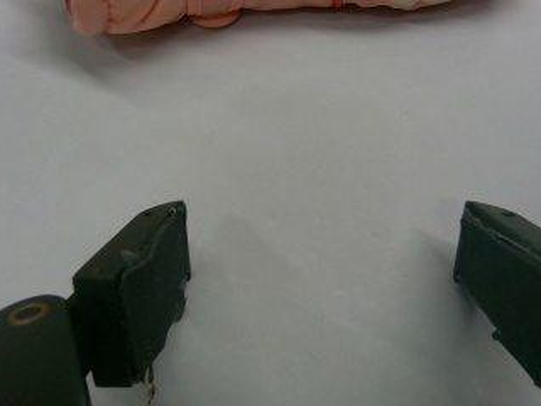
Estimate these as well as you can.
i need the depth for the spot at [528, 92]
Answer:
5.4 inches
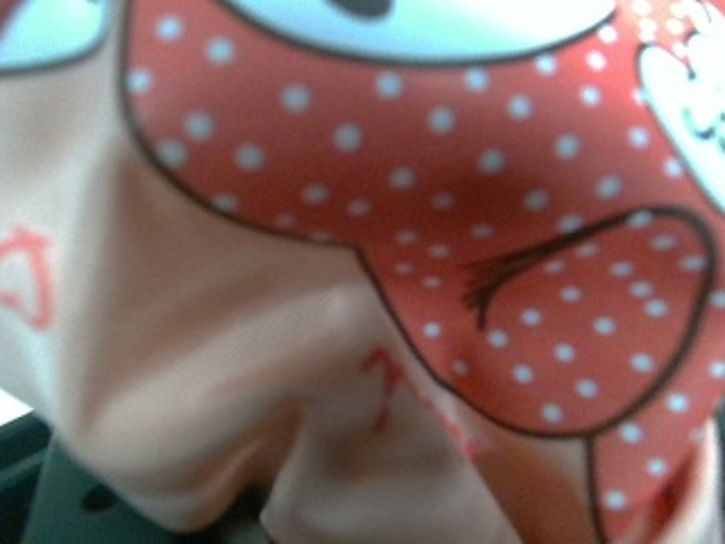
i need the depth for the spot at [587, 293]
Answer:
2.2 inches
